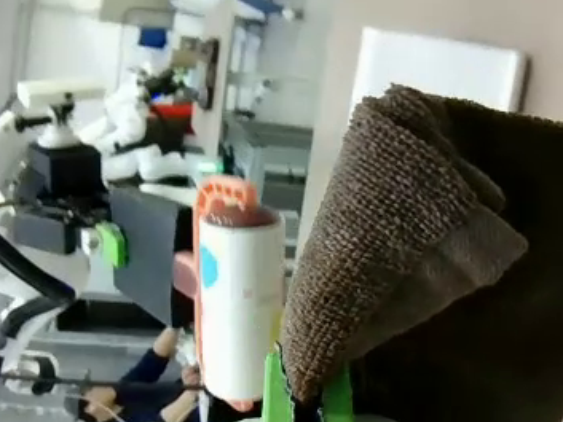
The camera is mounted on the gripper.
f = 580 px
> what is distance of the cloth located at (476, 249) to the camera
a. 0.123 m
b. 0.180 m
a
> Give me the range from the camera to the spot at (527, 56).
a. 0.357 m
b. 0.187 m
a
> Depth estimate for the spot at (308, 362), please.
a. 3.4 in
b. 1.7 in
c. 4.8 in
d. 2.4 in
c
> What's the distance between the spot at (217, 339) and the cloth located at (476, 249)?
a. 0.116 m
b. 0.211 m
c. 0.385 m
b
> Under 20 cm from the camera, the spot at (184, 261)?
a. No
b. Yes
a
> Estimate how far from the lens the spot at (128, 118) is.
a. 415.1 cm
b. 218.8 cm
b
